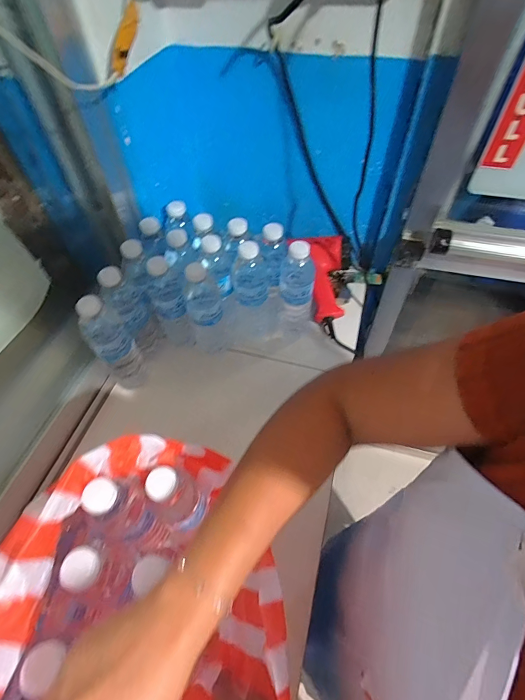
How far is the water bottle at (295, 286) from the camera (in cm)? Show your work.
Edges: (300, 240), (292, 332)
Physical size ≈ 16.5 cm
Size in the image = √((300 − 292)² + (332 − 240)²) = 92 px
Focal length ≈ 350 px
Distance = focal length × physical size / size in the image = 350 × 16.5 / 92 = 62.8 cm
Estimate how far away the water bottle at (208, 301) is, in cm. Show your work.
Edges: (196, 261), (212, 352)
Physical size ≈ 15.8 cm
Size in the image = √((212 − 196)² + (352 − 261)²) = 92 px
Distance = focal length × physical size / size in the image = 350 × 15.8 / 92 = 60.1 cm
